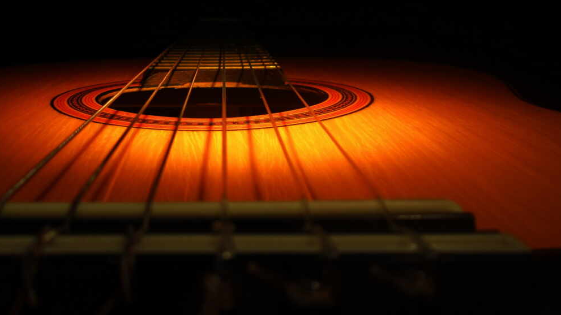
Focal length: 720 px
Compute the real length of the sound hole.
~3.3 inches
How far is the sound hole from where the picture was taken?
~10.7 inches
